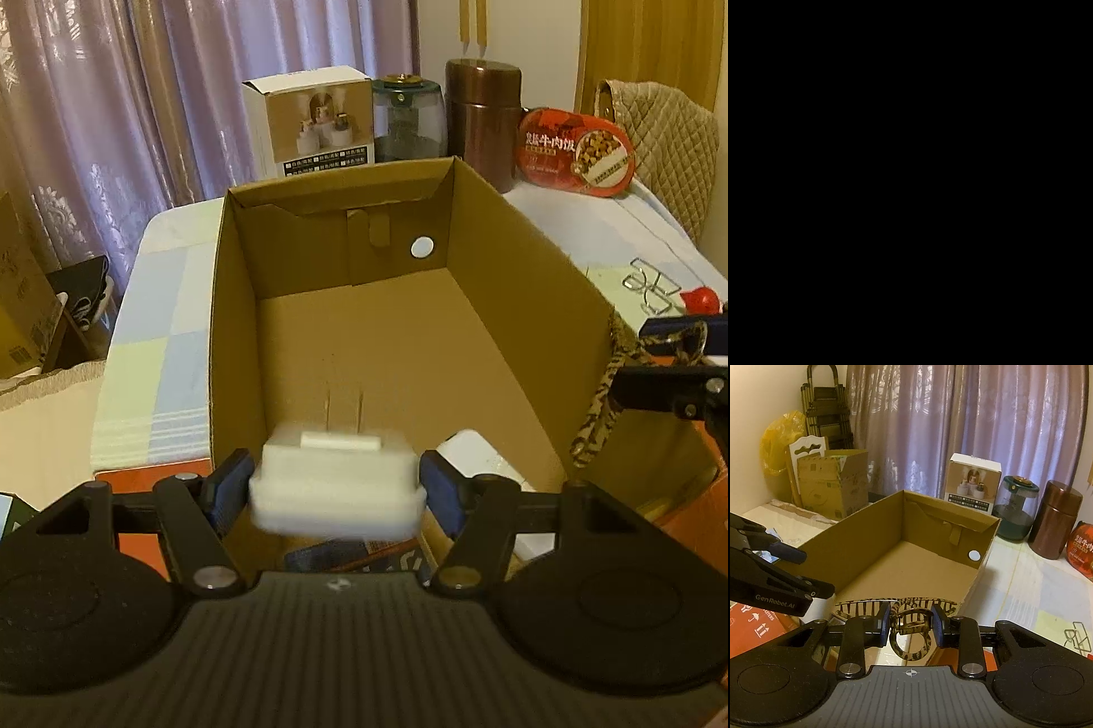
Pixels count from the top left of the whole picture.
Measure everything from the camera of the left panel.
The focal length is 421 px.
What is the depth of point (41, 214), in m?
1.223
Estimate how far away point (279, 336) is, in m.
0.385
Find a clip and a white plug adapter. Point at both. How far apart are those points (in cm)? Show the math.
Clip: at (600, 414), depth ≈ 14.0 cm
White plug adapter: at (338, 493), depth ≈ 12.3 cm
Gap across the image ≈ 10.4 cm
Depth gap = 14.0 - 12.3 = 1.7 cm
Total distance = √(gap across the image² + depth gap²) = √(10.4² + 1.7²) = 10.5 cm
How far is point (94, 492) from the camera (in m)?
0.083
